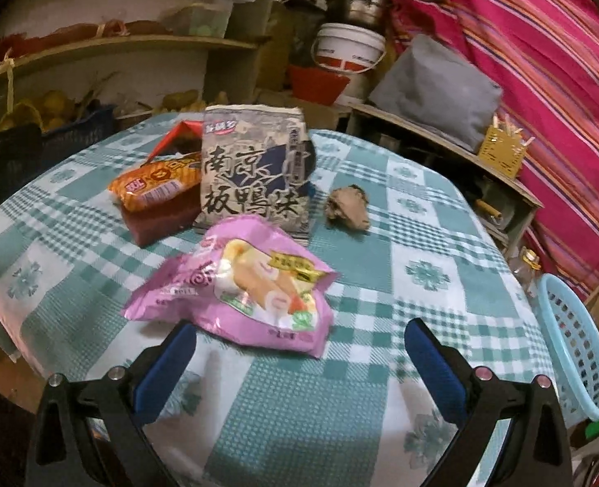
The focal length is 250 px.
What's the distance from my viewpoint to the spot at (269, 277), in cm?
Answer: about 13.3 cm
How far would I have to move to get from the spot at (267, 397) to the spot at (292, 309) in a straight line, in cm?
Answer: about 5.1 cm
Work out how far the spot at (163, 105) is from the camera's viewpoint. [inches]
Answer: about 27.8 in
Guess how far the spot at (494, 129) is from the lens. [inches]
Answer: about 22.9 in
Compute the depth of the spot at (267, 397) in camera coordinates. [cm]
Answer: about 11.4 cm
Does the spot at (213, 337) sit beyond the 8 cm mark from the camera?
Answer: yes
